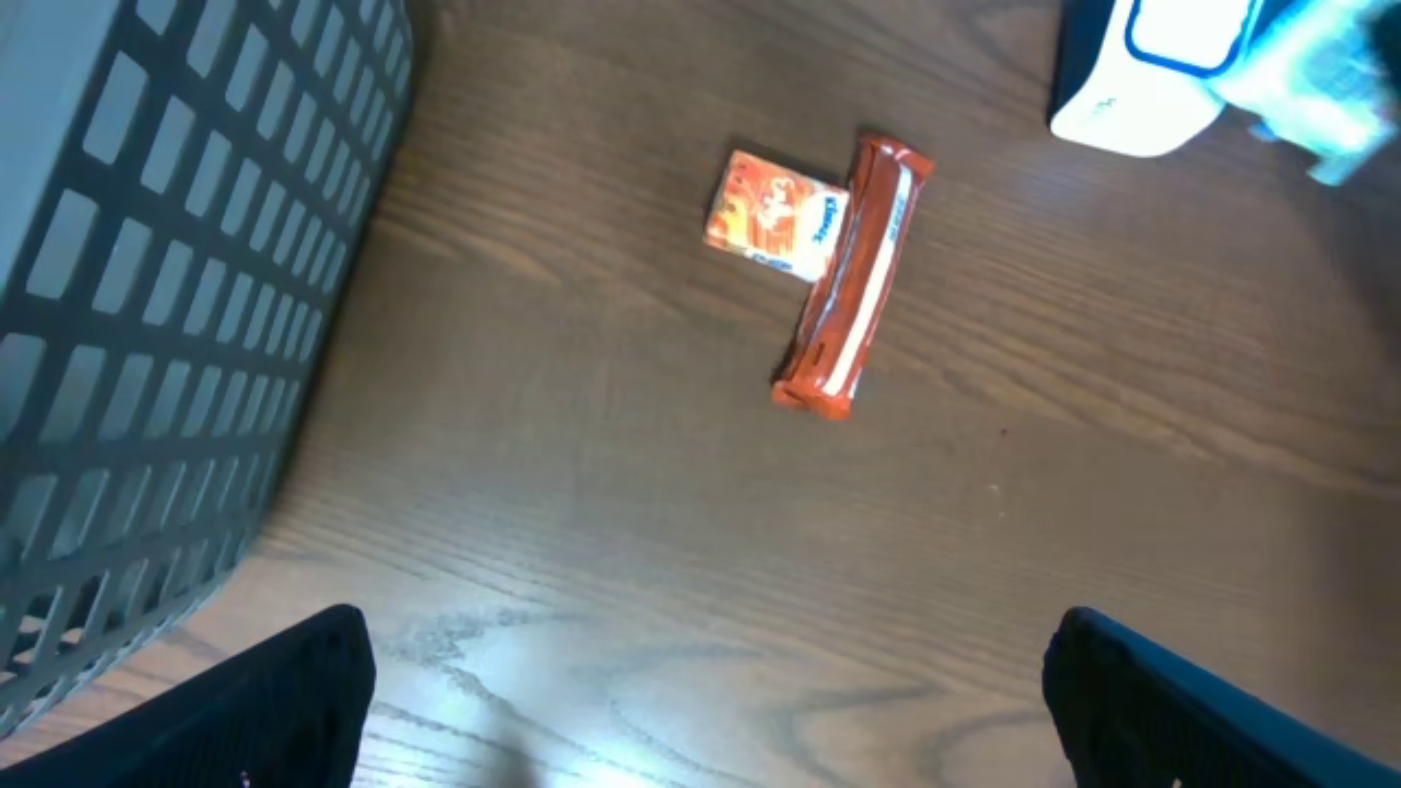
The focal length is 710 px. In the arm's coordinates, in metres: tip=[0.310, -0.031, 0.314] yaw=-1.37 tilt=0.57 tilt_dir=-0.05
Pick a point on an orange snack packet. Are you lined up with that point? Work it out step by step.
Orange snack packet: pixel (819, 375)
Spot straight below the gripper: (613, 505)
Offset right in the image: about 0.118 m
Offset up in the image: about 0.078 m
Image right, in the arm's axes = (cos(yaw), sin(yaw)) = (cos(-1.37), sin(-1.37)) = (0.199, -0.980)
Image up, in the arm's axes = (-sin(yaw), cos(yaw)) = (0.980, 0.199)
Move = offset right * image right + offset up * image up = 0.118 * (0.199, -0.980) + 0.078 * (0.980, 0.199) = (0.100, -0.100) m
Goal = tip + move = (0.310, -0.031) + (0.100, -0.100) = (0.410, -0.131) m
Distance to move = sqrt(0.100^2 + (-0.100)^2) = 0.141 m
Lined up (within 0.02 m)? 0.141 >= 0.02, so no
